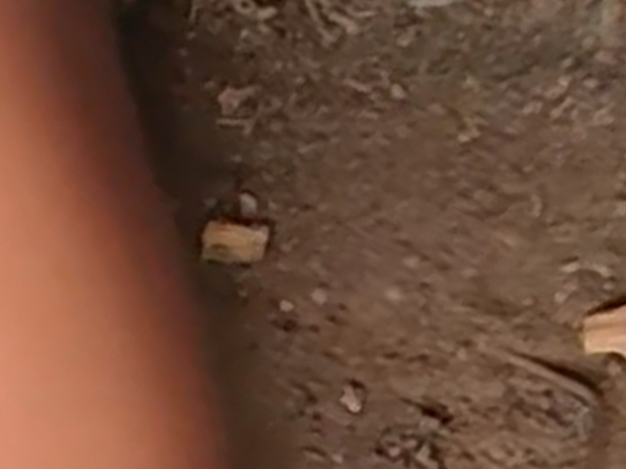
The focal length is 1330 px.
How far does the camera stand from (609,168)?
43.3 cm

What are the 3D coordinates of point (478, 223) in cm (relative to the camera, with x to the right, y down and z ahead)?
(5.4, -0.4, 42.9)

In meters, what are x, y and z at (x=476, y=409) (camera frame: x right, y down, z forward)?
(0.049, 0.053, 0.398)

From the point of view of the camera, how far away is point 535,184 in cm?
43.4

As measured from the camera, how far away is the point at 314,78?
0.463 m

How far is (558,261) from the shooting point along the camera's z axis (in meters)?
0.419

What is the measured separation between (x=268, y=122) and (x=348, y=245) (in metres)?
0.057

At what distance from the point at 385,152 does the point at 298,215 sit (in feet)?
0.125

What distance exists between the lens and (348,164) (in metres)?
0.448

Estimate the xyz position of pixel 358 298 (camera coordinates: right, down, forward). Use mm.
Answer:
(15, 20, 420)

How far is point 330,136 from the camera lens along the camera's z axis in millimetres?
454

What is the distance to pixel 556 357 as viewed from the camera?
0.402 m

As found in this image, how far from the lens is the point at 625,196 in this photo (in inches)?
16.81

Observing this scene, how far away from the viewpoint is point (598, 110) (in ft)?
1.460
